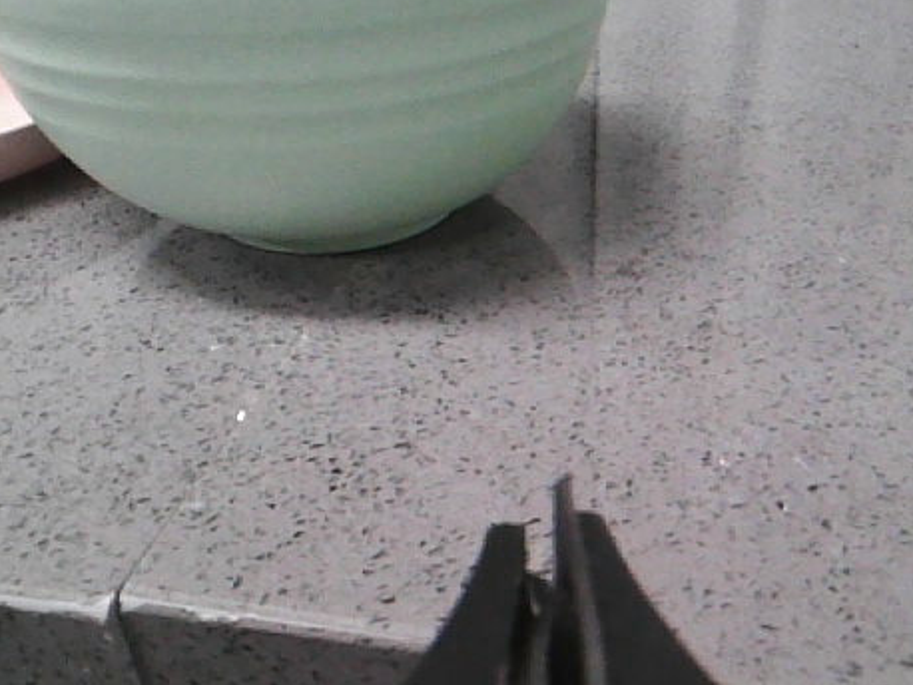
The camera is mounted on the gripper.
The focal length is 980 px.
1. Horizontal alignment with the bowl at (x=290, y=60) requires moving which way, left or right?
Compared with the jaws, the bowl at (x=290, y=60) is off to the left.
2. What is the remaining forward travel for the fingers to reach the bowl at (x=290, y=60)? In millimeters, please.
Ignoring sideways offset, the bowl at (x=290, y=60) is ahead of the fingertips along the approach axis by 132 mm.
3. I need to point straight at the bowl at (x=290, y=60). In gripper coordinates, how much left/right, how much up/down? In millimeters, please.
The in-plane displacement from the gripper axis to the bowl at (x=290, y=60) amounts to 58 mm to the left and 49 mm up.
